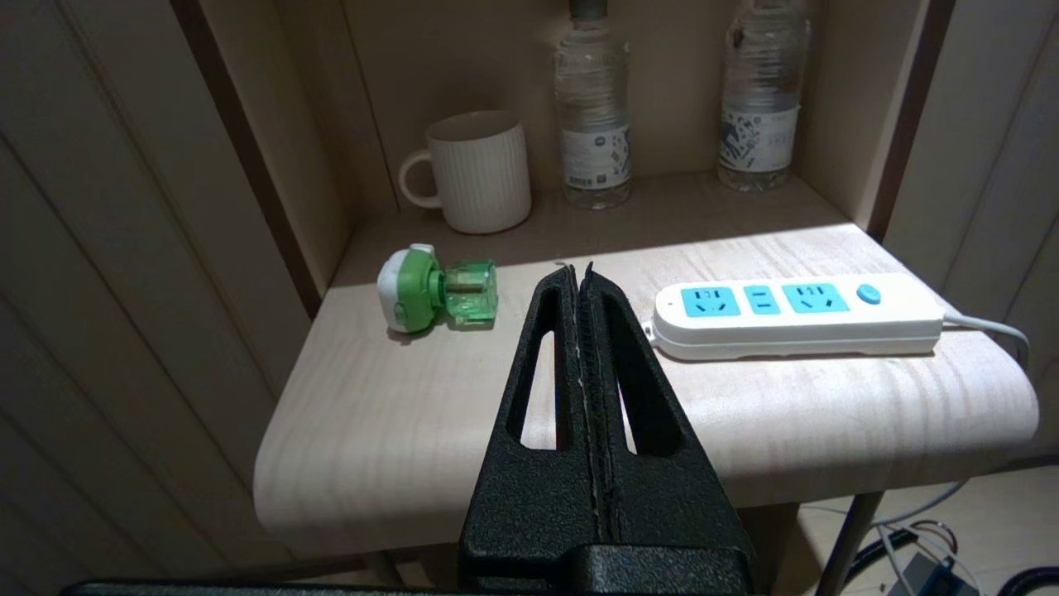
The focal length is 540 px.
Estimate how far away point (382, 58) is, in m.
0.47
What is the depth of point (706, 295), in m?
0.36
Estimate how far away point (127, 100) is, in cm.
45.9
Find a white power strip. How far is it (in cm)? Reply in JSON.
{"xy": [798, 314], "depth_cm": 33.6}
